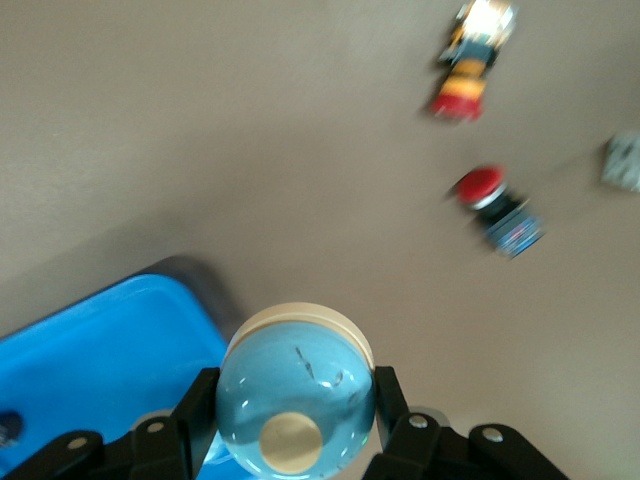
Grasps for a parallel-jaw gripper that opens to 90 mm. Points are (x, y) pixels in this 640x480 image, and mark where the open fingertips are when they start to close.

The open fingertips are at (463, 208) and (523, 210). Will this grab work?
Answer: No

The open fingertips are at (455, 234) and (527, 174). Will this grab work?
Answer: Yes

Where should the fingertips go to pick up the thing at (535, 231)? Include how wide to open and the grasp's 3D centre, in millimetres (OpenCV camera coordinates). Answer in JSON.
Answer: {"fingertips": [[465, 228], [523, 188]], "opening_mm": 59, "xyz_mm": [152, -29, 341]}

